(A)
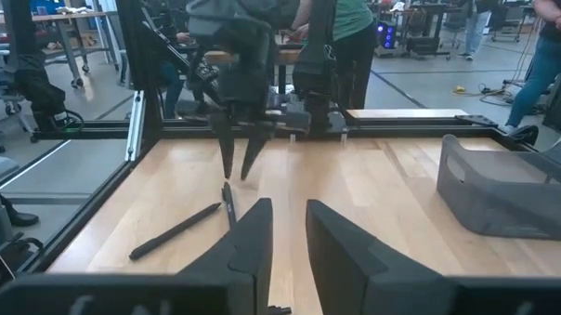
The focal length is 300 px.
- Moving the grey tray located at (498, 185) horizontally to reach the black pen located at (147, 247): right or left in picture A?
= left
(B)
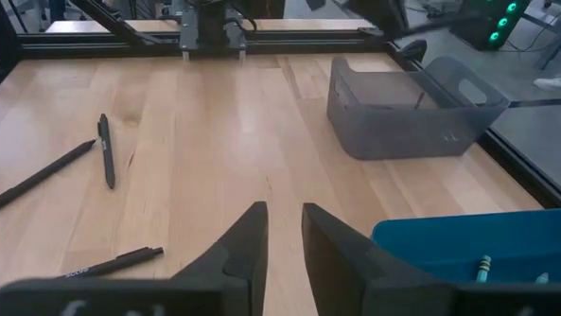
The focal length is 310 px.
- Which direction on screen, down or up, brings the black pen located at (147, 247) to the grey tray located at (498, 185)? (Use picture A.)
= up
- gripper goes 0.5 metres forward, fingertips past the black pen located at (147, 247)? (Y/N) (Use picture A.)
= Y
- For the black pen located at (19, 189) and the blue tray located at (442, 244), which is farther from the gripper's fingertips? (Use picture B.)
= black pen
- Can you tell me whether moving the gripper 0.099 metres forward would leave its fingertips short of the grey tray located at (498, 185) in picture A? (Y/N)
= Y
